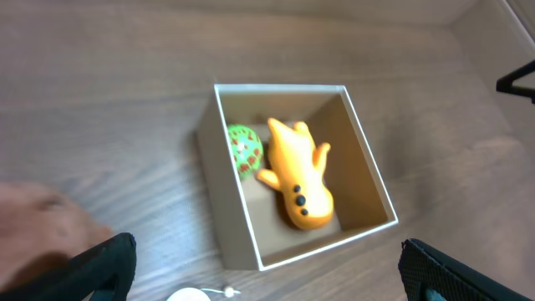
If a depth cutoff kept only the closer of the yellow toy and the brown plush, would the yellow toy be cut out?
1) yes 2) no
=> 1
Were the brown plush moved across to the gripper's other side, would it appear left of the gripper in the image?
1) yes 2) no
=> 2
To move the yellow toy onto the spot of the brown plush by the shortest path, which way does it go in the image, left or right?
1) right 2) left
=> 2
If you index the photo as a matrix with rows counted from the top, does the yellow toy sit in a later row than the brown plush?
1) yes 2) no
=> 2
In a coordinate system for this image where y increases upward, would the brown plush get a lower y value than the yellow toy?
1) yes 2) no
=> 1
